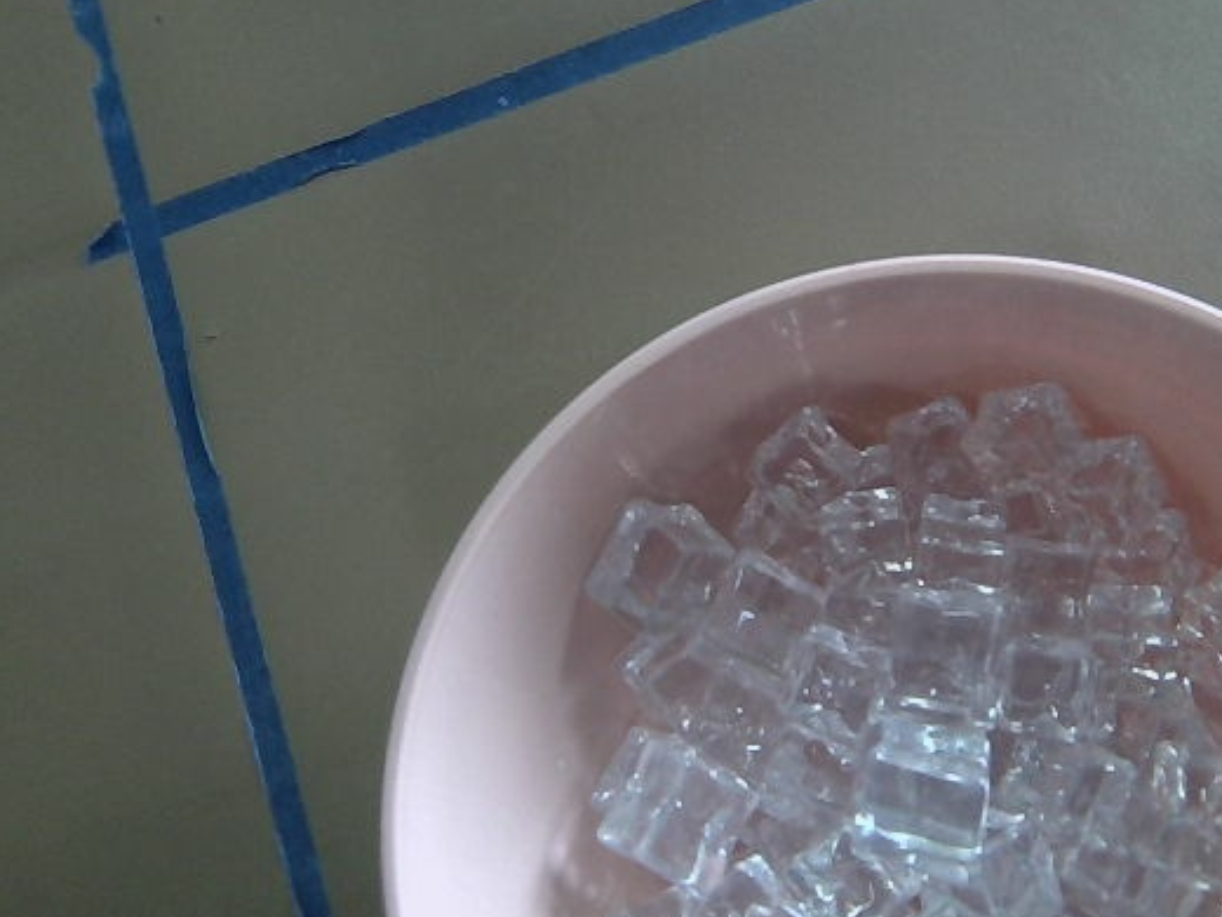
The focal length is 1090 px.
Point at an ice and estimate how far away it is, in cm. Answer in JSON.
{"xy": [661, 563], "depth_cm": 24.7}
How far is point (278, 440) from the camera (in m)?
0.309
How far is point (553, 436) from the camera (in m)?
0.196
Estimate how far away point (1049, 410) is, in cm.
23.6
